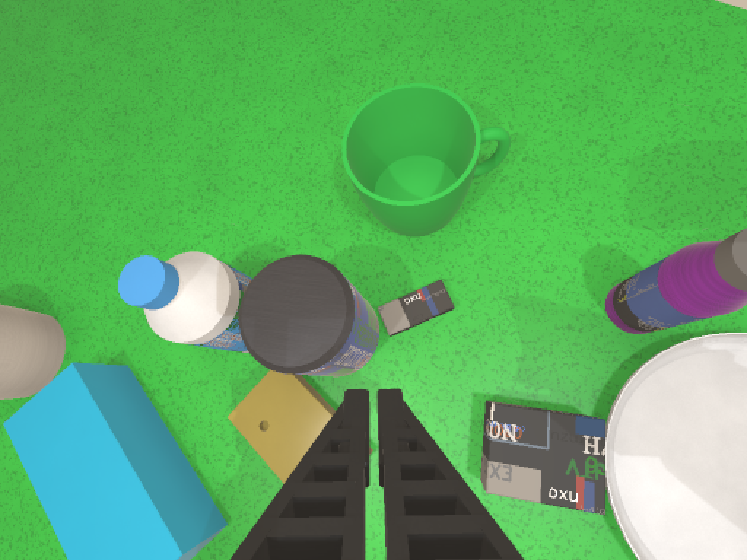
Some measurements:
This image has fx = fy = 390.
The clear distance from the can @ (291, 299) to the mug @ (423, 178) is 2.2 inches.
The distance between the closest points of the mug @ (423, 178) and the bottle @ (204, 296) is 4.2 inches.
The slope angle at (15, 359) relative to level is 89°.
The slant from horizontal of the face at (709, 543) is 0°.
